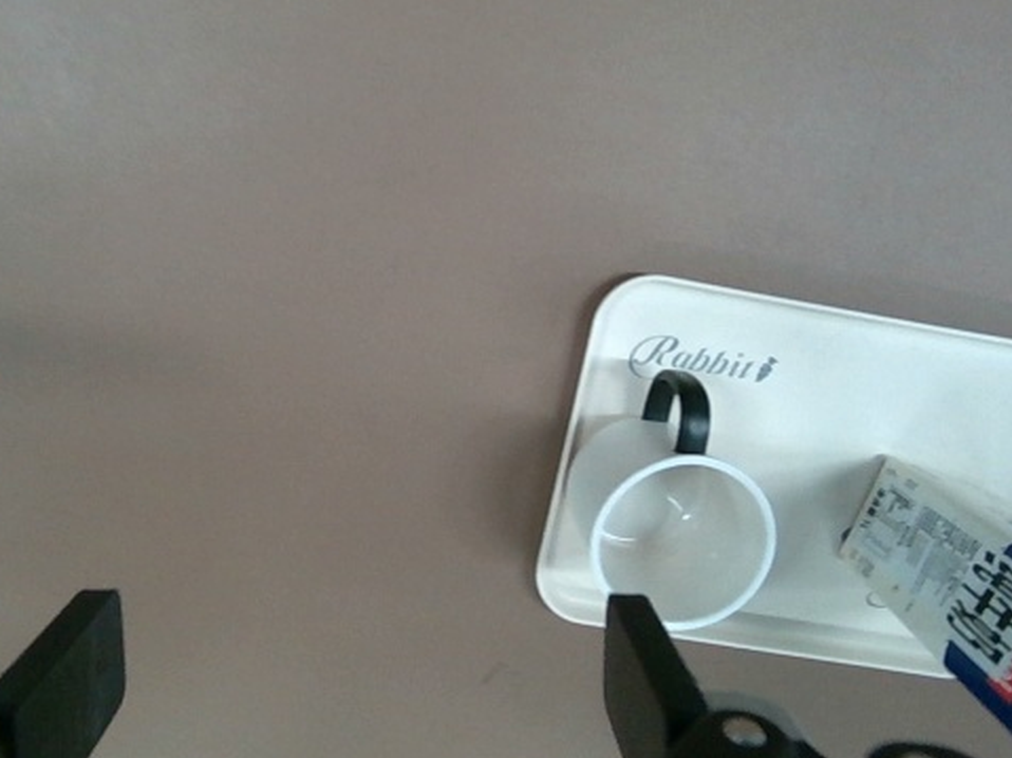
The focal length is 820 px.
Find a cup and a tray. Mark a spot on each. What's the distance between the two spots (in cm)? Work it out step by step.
Cup: pixel (677, 528), depth ≈ 50.3 cm
Tray: pixel (818, 391), depth ≈ 49.1 cm
Gap across the image ≈ 11.8 cm
Depth gap = 50.3 − 49.1 = 1.2 cm
Total distance = √(gap across the image² + depth gap²) = √(11.8² + 1.2²) = 11.9 cm
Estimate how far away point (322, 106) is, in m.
0.456
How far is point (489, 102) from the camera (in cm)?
45.7
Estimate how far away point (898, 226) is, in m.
0.475
